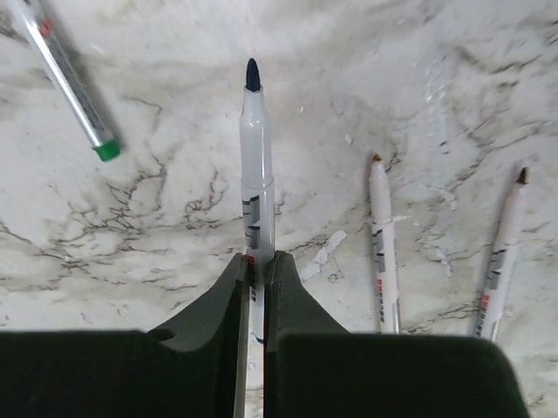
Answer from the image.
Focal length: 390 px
Depth estimate for the grey-white pen seen at (x=256, y=170), please.
=> 10.2 cm from the camera.
Check: the green-ended pen seen at (x=61, y=72) nearer than 9 cm to camera? Write 1 for yes and 0 for no.
=> 0
Distance of the grey-white pen seen at (x=256, y=170) relative to the green-ended pen seen at (x=61, y=72)?
=> roughly 9.7 cm
Please determine how far apart pixel (x=325, y=106) and pixel (x=85, y=149) are.
=> Around 10.7 cm.
How far is pixel (x=313, y=118) located from pixel (x=345, y=150)?
=> Straight line: 2.0 cm.
Depth of pixel (x=453, y=152) from the viewer?
=> Depth: 16.2 cm.
